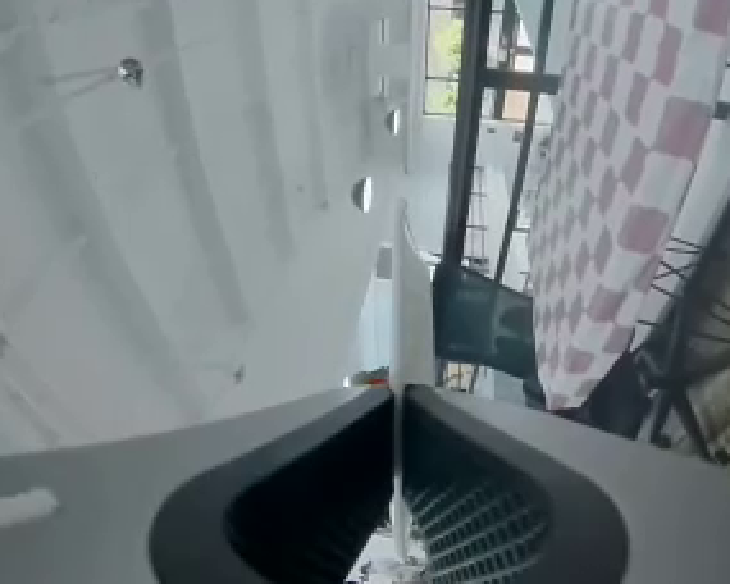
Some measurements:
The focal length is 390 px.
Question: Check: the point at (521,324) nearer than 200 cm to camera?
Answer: yes

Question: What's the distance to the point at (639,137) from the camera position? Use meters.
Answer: 0.503 m

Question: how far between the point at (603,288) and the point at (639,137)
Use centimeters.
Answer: 29.5 cm

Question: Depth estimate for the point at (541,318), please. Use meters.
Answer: 1.083 m

